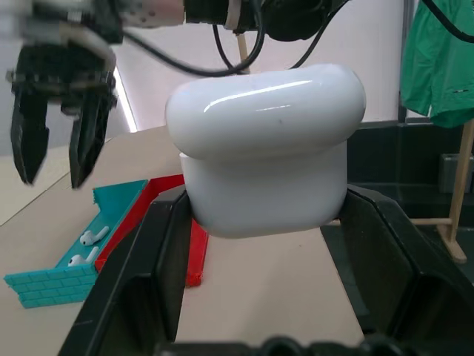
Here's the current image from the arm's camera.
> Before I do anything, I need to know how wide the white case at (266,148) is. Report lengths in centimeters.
Around 5 cm, I'd say.
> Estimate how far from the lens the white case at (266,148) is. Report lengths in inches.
Somewhere near 3 in.
